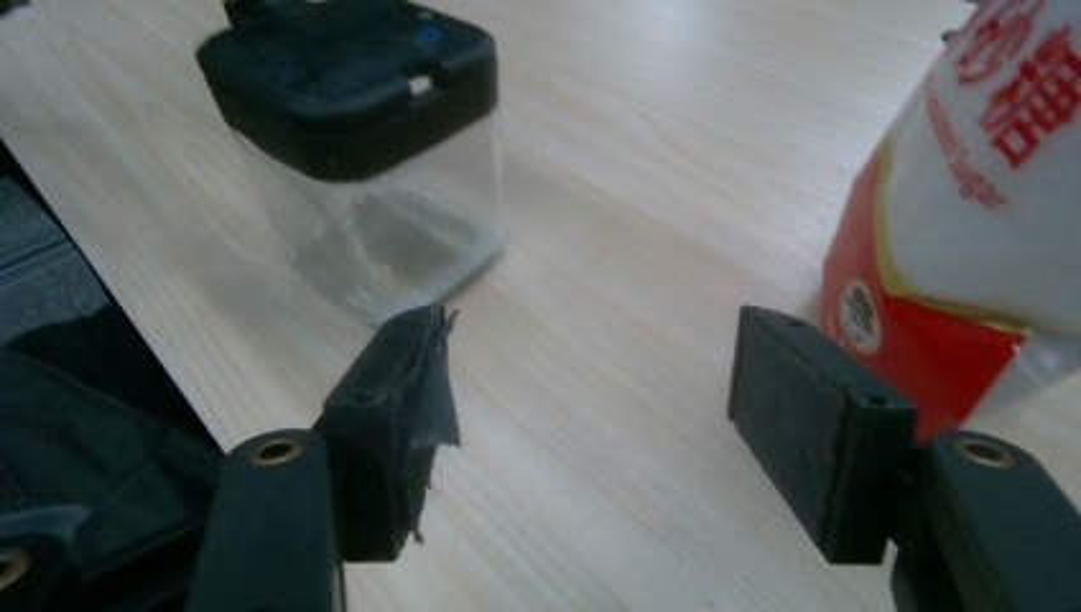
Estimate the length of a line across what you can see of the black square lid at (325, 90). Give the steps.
Actual size ≈ 8.6 cm
Edge pixels: (212, 90), (495, 90)
Size in the image = 495 − 212 = 283 px
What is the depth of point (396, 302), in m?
0.21
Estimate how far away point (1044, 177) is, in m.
0.11
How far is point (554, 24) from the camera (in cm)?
39.3
